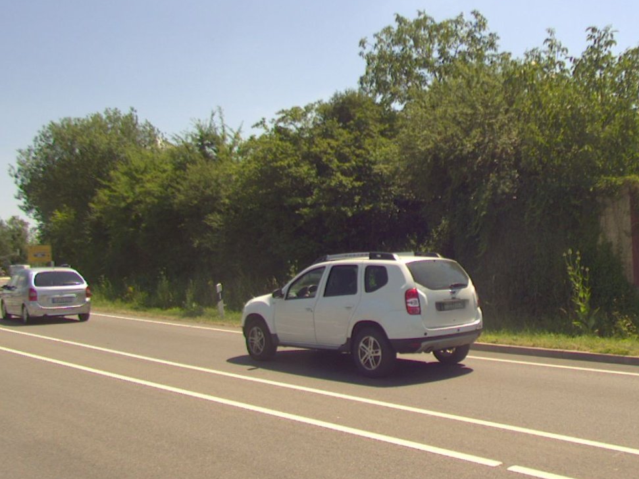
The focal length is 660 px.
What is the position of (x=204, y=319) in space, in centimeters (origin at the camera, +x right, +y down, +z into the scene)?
(-315, 220, 1903)

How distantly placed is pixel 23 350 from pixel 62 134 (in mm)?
34143

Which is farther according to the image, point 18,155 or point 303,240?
point 18,155

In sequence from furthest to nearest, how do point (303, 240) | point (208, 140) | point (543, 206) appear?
1. point (208, 140)
2. point (303, 240)
3. point (543, 206)

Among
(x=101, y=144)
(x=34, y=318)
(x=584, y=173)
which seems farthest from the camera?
(x=101, y=144)

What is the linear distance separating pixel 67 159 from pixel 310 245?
30.0 m

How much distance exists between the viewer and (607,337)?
1066 centimetres

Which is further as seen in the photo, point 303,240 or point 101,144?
point 101,144

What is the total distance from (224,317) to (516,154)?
29.8 ft

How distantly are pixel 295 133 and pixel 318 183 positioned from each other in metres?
2.21

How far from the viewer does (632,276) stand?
12.3 metres

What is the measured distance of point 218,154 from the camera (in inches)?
1202

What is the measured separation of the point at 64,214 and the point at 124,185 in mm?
21331

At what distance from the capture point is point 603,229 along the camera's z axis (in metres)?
12.8

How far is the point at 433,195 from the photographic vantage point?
19989mm

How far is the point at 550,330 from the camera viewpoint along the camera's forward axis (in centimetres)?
761

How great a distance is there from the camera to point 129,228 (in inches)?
1463

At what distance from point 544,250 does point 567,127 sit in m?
2.77

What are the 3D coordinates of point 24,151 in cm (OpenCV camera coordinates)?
(-1885, -554, 4584)

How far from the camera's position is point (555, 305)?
7.86 meters

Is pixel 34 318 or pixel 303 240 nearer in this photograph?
pixel 34 318

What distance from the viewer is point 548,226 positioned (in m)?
13.7

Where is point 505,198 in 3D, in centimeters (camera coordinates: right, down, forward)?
(418, -91, 1436)
